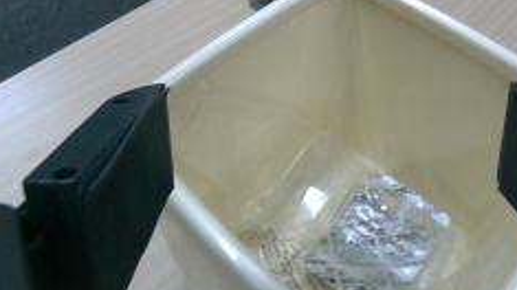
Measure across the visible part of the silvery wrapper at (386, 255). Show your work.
Physical span ≈ 5.9 cm
Opposite edges: (341, 218), (417, 281)
Span in the image = √((417 − 341)² + (281 − 218)²) = 99 px
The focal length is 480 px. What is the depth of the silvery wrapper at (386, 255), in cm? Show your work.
Depth = focal length × physical span ÷ span in the image = 480 × 5.9 ÷ 99 = 28.6 cm
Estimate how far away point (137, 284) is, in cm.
29.2
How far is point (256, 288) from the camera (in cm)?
15.2
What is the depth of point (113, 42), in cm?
42.9
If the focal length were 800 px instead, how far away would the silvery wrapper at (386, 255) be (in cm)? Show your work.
Depth = focal length × physical span ÷ span in the image = 800 × 5.9 ÷ 99 = 47.7 cm
